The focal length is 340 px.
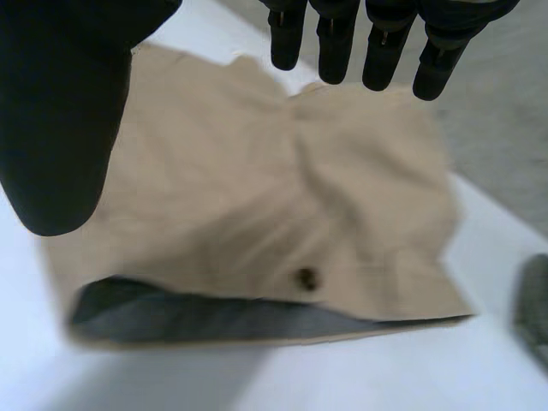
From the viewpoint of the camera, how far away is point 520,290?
434mm

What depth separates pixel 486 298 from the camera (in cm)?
39.0

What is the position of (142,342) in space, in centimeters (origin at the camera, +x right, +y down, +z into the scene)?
(-8.0, 8.7, 20.9)

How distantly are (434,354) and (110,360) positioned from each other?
0.258 metres

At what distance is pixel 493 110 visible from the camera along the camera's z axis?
0.637 metres

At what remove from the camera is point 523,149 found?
633 mm

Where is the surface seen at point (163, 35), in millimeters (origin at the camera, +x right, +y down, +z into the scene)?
(-171, -266, 532)

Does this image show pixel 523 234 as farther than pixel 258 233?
Yes

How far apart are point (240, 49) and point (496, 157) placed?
0.545 metres

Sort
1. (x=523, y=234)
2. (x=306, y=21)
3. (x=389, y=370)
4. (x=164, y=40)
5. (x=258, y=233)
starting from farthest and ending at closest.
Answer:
1. (x=306, y=21)
2. (x=523, y=234)
3. (x=164, y=40)
4. (x=258, y=233)
5. (x=389, y=370)

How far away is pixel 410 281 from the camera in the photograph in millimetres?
339

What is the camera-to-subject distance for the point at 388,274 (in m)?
0.332

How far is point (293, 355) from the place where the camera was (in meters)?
0.236

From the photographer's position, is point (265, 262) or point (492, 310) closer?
point (265, 262)

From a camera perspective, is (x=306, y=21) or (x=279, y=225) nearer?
(x=279, y=225)

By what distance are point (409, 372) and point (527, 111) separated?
1.908 ft

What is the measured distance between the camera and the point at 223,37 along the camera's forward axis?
65.7cm

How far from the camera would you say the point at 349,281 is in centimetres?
31.1

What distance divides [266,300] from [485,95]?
2.043ft

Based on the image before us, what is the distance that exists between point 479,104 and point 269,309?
62.3cm

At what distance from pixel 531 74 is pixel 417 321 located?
21.44 inches

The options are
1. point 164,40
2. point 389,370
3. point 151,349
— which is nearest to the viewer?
point 151,349

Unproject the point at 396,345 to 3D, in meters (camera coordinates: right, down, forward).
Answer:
(0.104, 0.119, 0.280)
